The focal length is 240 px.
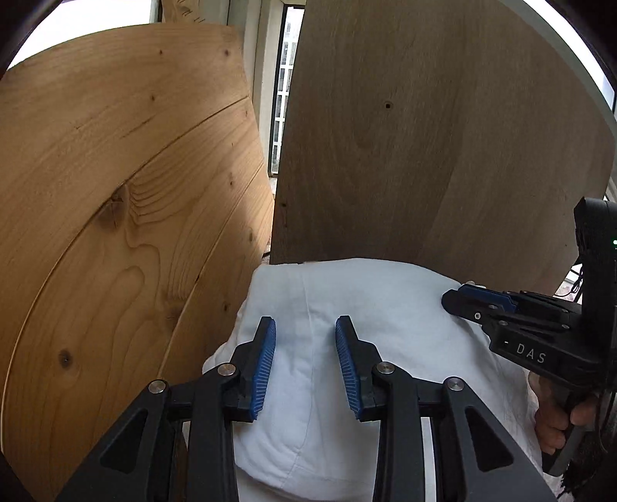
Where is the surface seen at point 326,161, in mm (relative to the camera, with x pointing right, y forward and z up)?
(16, 164, 72)

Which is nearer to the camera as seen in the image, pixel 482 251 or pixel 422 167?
pixel 422 167

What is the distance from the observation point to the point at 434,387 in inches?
2.53

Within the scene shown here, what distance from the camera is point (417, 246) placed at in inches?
7.67

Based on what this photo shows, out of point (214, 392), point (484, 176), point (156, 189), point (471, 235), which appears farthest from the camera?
point (471, 235)

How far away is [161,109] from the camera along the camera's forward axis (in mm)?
102

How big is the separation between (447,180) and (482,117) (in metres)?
0.063

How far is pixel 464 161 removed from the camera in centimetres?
14.3

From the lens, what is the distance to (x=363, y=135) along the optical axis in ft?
0.485

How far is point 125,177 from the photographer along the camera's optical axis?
0.090 m

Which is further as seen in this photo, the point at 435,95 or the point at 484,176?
the point at 484,176

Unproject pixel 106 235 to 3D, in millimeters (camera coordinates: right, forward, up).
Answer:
(-94, 84, 12)

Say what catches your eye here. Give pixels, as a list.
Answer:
- white shirt [347,301]

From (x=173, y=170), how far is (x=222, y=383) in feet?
0.411

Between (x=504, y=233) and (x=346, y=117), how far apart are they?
184 millimetres

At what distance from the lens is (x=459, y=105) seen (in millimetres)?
118

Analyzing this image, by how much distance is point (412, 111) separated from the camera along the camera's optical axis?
0.130 meters

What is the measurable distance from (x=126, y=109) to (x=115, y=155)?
26mm
